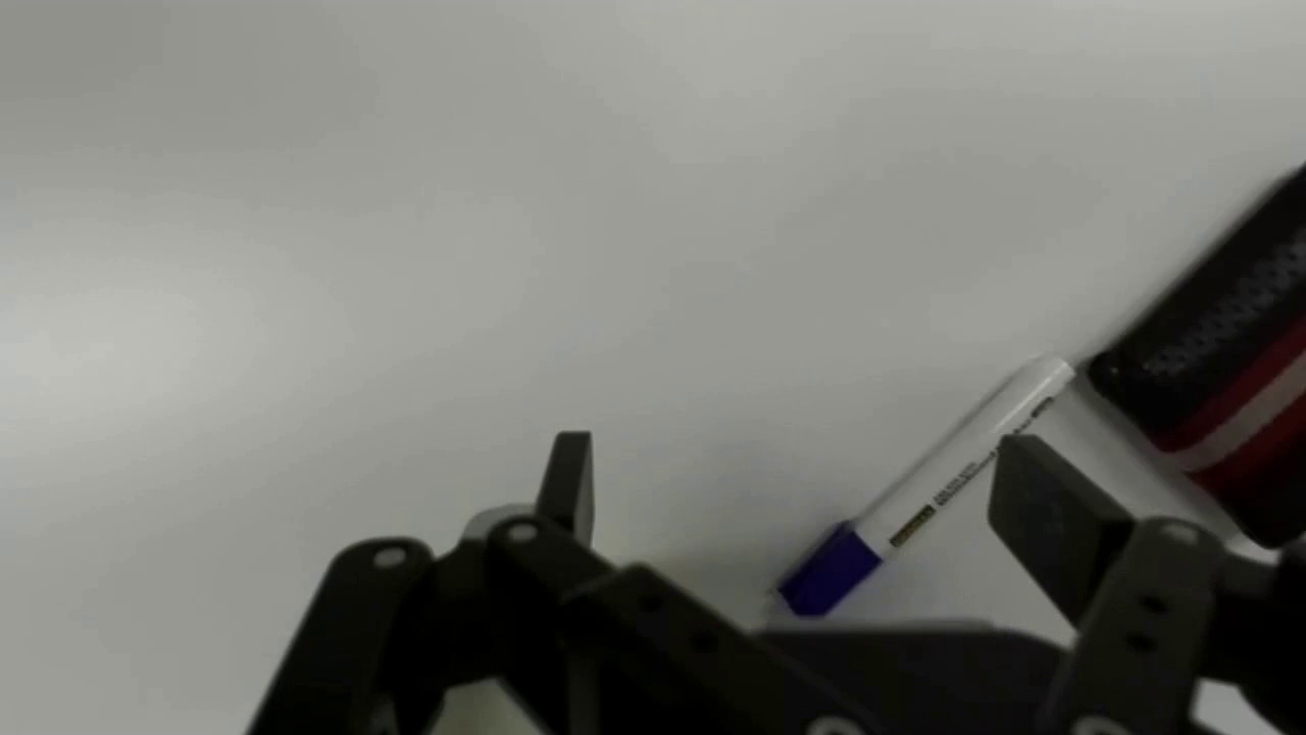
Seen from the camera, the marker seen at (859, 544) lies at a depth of 0.276 m.
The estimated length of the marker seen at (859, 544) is 0.136 m.
